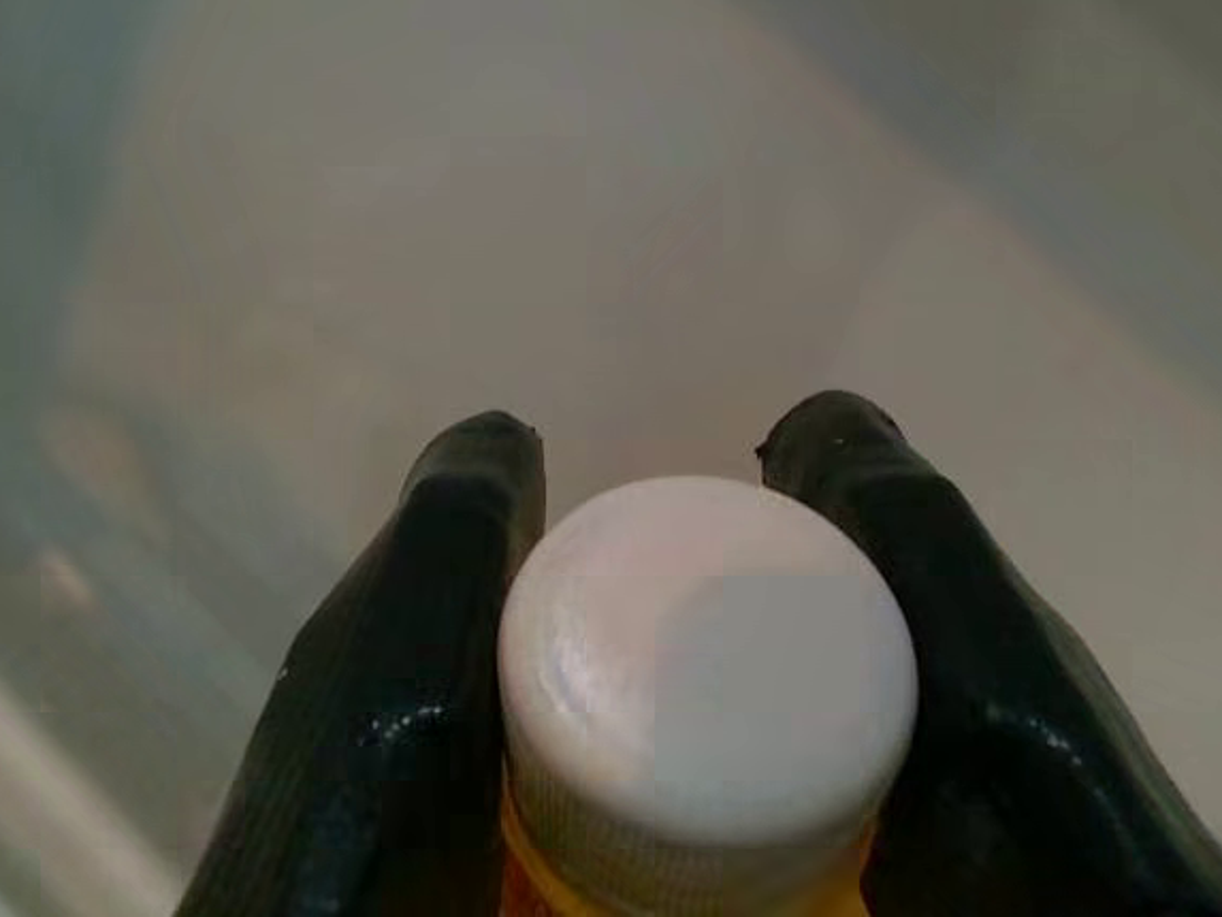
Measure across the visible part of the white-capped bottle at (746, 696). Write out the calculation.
Physical span ~ 2.9 cm
Opposite edges: (502, 696), (915, 696)
Apparent span = 915 - 502 = 413 px
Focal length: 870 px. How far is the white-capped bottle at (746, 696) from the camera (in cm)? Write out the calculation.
Depth = focal length * physical span / apparent span = 870 * 2.9 / 413 = 6.1 cm
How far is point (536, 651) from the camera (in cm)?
6.0
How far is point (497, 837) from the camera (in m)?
0.066
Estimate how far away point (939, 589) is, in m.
0.064
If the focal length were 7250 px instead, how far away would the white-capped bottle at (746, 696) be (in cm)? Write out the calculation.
Depth = focal length * physical span / apparent span = 7250 * 2.9 / 413 = 50.9 cm
